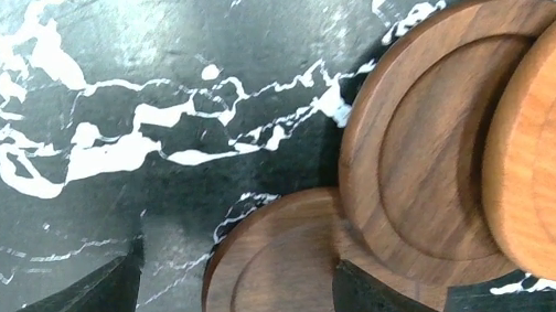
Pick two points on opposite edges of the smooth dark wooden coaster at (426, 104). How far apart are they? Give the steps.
True span ≈ 8.4 cm
Edge pixels: (413, 278), (469, 1)
Span in pixels = √((469 - 413)² + (278 - 1)²) = 283 px
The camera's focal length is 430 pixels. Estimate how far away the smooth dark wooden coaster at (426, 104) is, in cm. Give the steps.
Distance from the camera = focal length × true span / span in pixels = 430 × 8.4 / 283 = 12.8 cm
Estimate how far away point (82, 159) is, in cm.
13.8
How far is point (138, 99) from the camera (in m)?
0.131
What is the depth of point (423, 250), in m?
0.142
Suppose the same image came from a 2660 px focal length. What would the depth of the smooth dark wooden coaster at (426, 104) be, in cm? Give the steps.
Distance from the camera = focal length × true span / span in pixels = 2660 × 8.4 / 283 = 79.0 cm
